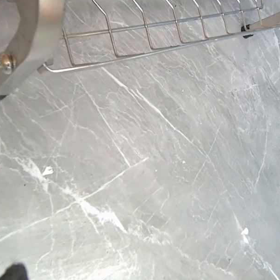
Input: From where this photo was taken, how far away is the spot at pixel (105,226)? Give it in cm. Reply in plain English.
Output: The camera is separated from the spot at pixel (105,226) by 27.4 centimeters.
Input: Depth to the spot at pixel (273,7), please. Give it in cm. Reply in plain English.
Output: In camera coordinates, the spot at pixel (273,7) has a depth of 43.7 centimeters.
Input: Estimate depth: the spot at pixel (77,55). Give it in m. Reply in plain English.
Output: From where the picture was taken, the spot at pixel (77,55) is about 0.263 meters away.
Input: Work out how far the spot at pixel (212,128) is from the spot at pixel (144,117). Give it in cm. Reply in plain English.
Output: The Euclidean distance from the spot at pixel (212,128) to the spot at pixel (144,117) measures 9.3 centimeters.
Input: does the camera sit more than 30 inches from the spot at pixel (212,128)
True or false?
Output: False.
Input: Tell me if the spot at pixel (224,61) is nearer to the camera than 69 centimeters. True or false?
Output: True.
